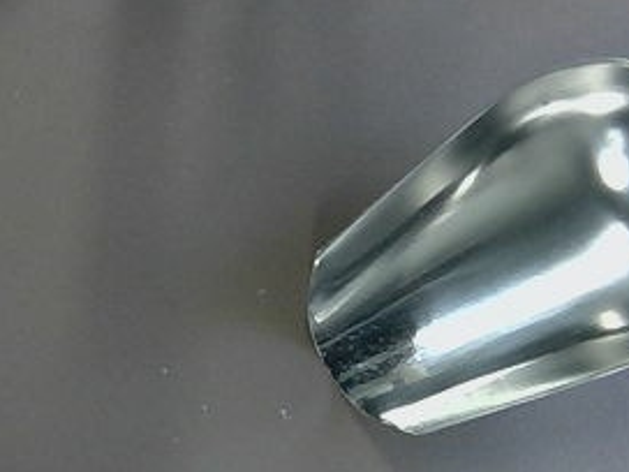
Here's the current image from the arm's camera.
What is the distance between the camera and the surface at 174,91?
A) 626 millimeters B) 235 millimeters C) 384 millimeters
=> C)
The surface at 276,371: more than 800 millimeters from the lens or not?
A) No B) Yes
=> A)
Report the point-to-point distance between the surface at 583,123 and the surface at 276,371.
A) 68 millimeters B) 130 millimeters
=> B)
Could you estimate how far the surface at 40,366 is from the camera?
A) 737 millimeters B) 1501 millimeters C) 178 millimeters D) 362 millimeters
=> D)
In this image, is the surface at 583,123 over 600 millimeters away from the camera?
A) Yes B) No
=> B)
How far back from the lens is the surface at 137,417?
A) 360 millimeters B) 191 millimeters
=> A)
